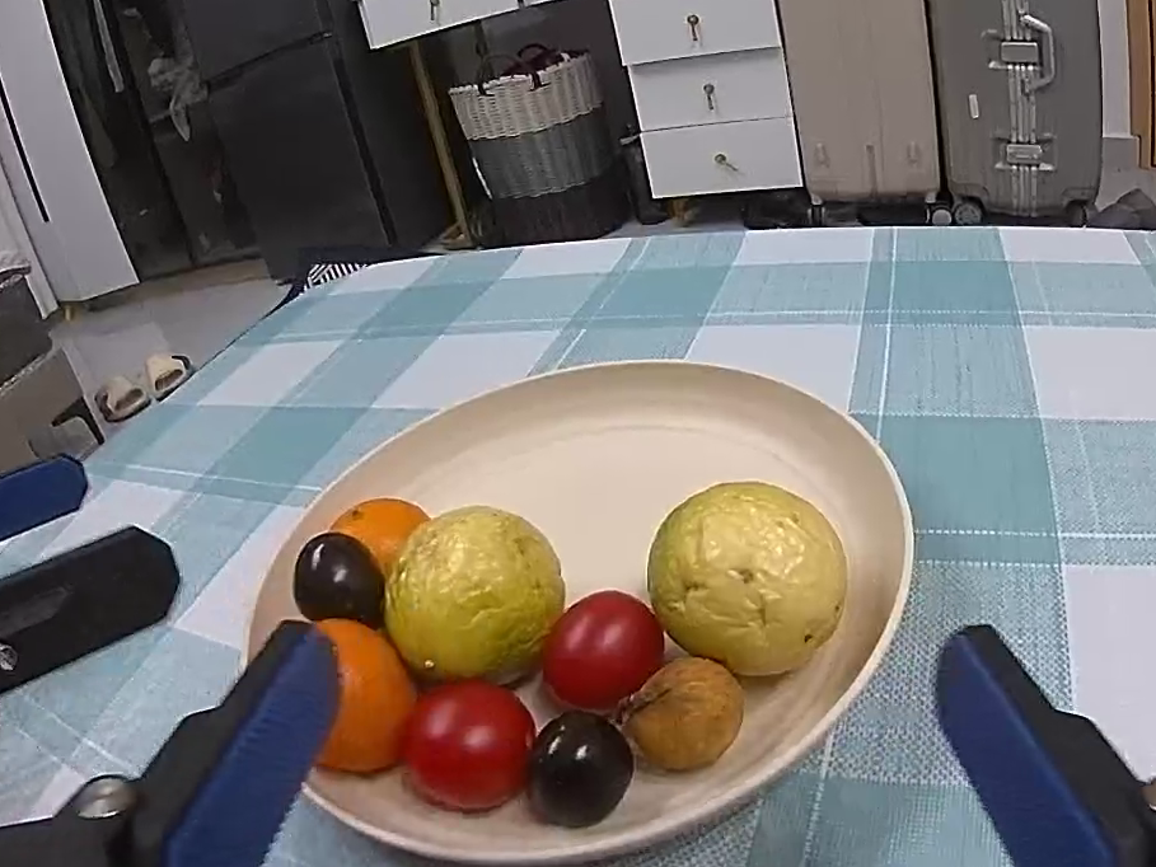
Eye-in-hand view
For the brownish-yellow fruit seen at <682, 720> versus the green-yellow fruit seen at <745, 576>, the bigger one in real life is the green-yellow fruit.
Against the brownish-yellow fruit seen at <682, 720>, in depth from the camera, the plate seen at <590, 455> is farther.
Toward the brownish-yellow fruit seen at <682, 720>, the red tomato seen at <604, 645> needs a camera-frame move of 19 mm to the right, 13 mm down and 19 mm back.
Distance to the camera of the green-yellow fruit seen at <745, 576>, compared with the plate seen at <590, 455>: closer.
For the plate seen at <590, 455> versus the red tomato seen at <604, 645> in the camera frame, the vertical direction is up.
